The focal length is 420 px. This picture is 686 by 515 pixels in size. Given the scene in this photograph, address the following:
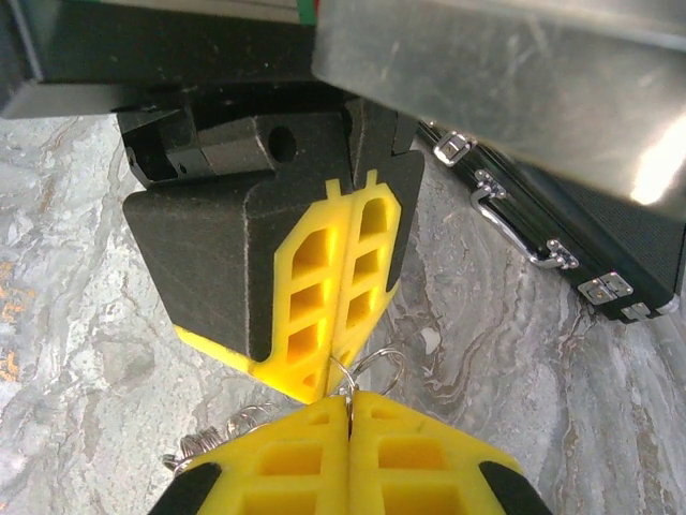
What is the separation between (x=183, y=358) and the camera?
263 millimetres

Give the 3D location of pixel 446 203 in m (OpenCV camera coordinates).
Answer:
(0.098, -0.053, 0.404)

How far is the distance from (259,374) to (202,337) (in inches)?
0.71

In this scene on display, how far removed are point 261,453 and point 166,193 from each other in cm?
5.7

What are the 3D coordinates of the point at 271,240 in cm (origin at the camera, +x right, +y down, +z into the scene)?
(-1.3, -0.3, 7.4)

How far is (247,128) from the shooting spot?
0.226 ft

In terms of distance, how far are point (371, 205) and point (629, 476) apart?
0.41 metres

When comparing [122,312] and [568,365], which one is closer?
[122,312]

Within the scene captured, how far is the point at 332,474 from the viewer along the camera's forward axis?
0.06m

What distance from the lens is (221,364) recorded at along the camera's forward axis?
27.0cm

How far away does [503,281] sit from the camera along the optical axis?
15.49 inches

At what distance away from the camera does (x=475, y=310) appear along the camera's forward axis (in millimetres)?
367

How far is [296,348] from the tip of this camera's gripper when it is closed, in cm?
2.0

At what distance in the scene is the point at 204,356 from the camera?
0.879ft

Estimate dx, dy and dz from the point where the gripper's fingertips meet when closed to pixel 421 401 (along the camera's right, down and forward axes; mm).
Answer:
(57, 73, 221)

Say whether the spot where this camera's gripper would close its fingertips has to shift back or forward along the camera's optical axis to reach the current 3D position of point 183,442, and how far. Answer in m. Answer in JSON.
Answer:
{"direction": "forward", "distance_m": 0.147}

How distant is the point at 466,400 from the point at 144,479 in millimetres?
231

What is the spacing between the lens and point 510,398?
13.65 inches

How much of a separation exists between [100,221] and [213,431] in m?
0.15

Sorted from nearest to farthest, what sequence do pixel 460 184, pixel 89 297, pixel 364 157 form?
pixel 364 157
pixel 89 297
pixel 460 184

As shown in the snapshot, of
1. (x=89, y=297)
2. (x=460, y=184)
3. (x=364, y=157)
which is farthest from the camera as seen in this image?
(x=460, y=184)

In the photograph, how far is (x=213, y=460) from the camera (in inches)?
2.56

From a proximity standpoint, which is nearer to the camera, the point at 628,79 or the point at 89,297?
the point at 628,79

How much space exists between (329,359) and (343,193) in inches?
1.78

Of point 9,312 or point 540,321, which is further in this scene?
point 540,321

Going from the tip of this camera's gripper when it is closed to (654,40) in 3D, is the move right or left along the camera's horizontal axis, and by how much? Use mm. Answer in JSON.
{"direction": "right", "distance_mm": 22}

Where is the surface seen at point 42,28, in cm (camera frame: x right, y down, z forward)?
(-3.1, -2.4, 4.3)
